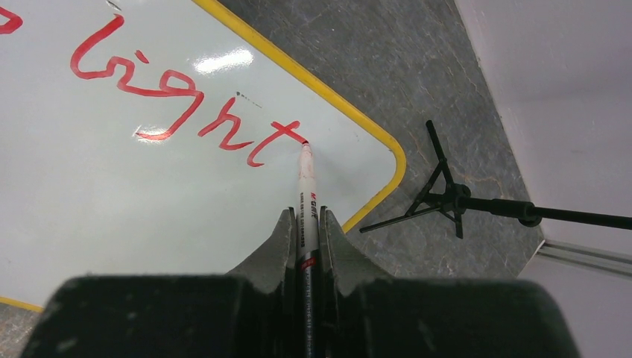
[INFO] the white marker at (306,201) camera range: 0.144 m.
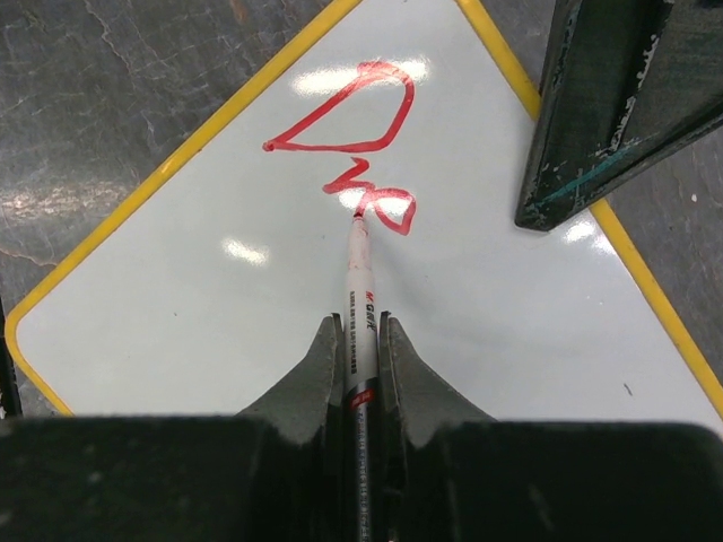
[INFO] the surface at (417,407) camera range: 0.079 m.
